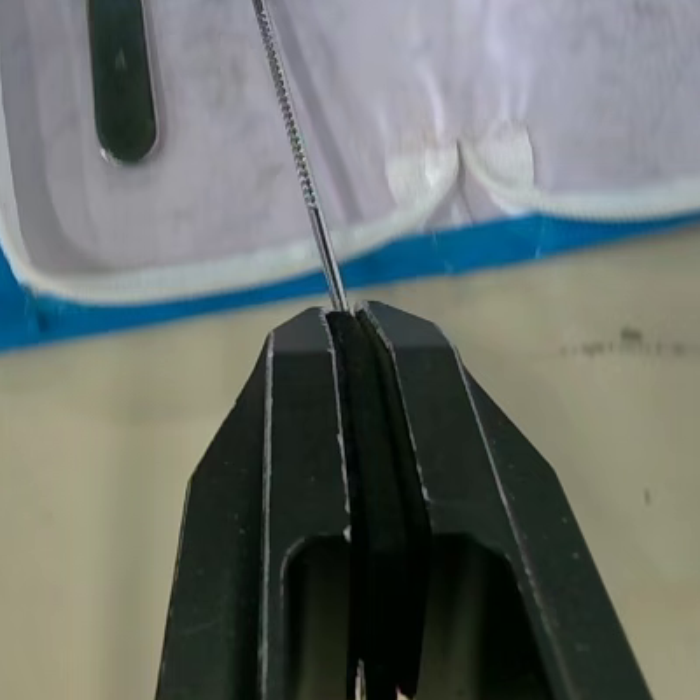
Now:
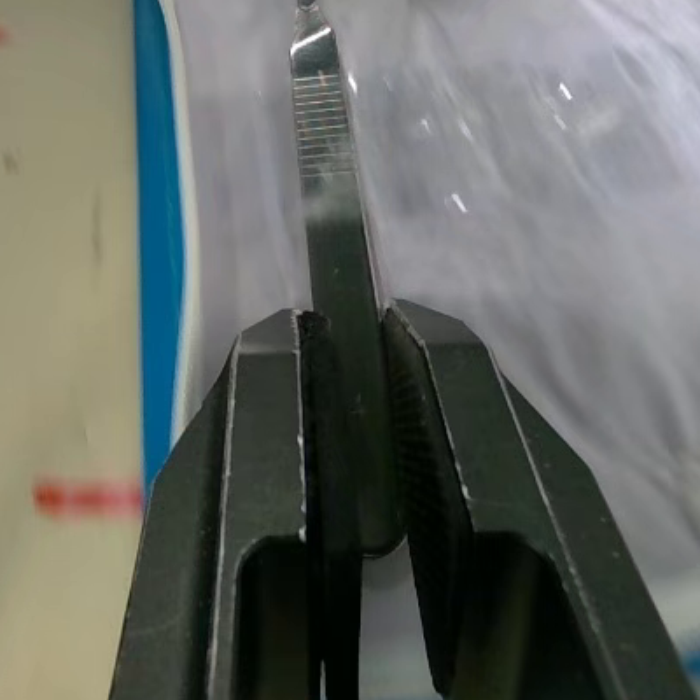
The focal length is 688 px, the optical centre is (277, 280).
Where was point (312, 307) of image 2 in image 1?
[91, 27]
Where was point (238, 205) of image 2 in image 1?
out of view
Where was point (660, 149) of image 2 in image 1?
out of view
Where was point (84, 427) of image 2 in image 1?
out of view
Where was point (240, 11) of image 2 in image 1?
out of view
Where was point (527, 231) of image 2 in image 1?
out of view
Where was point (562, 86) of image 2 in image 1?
out of view
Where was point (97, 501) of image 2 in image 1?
out of view
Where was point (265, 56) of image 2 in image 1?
out of view
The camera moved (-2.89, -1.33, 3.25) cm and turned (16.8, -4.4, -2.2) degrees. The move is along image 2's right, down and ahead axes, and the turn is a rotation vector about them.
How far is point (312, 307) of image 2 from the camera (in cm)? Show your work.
In image 1: (91, 27)
Lens distortion: small
Corrected for the turn = (91, 27) rotated by (-16.8, 4.4, 2.2) degrees = (162, 236)
Parallax in x = 162 - 312 = -150 px
Pixels from centre = 162 - 277 = -115 px
Depth = (focal length * move right - pixels from centre * move ahead) / parallax = (688 * (-2.89) - (-115) * 3.25) / (-150) = (-1988.32 - (-373.75)) / (-150) = -1614.57 / (-150) = 10.8 cm
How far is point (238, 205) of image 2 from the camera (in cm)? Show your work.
In image 1: out of view, so can't triangulate
Depth by eye ~ 12.2 cm
